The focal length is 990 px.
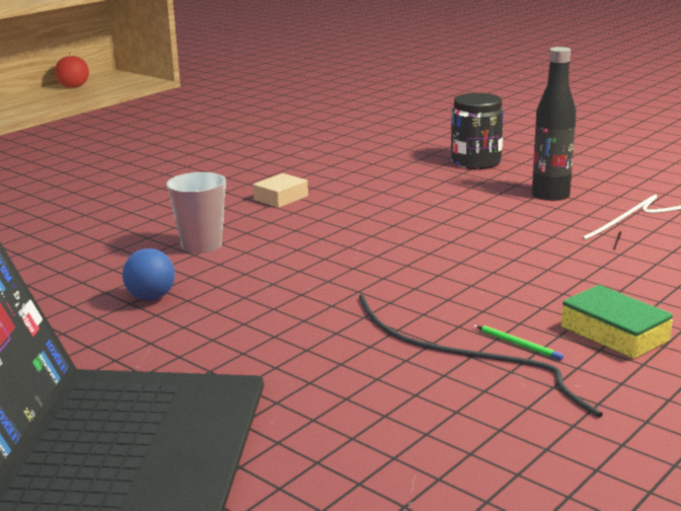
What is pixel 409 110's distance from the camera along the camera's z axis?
6.784ft

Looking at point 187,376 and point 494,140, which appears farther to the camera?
point 494,140

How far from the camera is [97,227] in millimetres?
1504

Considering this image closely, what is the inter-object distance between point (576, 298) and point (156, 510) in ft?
1.843

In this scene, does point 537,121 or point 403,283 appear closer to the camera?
point 403,283

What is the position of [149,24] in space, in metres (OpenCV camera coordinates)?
(-0.442, -0.534, 2.284)

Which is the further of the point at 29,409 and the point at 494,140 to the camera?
the point at 494,140

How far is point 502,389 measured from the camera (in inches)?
41.47

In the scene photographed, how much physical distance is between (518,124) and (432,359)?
949 mm

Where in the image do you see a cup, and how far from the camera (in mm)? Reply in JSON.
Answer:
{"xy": [199, 210], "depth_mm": 1370}

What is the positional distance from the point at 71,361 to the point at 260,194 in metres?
0.567

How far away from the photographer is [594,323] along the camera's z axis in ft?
3.728

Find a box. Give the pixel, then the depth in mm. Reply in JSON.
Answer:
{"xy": [280, 190], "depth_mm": 1556}

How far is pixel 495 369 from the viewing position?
109.2cm

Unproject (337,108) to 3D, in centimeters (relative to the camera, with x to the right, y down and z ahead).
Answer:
(-0.5, -30.8, 209.0)

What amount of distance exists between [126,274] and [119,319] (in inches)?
2.32

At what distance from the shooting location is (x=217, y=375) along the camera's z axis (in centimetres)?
106.8

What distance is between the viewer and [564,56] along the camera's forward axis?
1486 millimetres

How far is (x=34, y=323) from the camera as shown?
1042mm
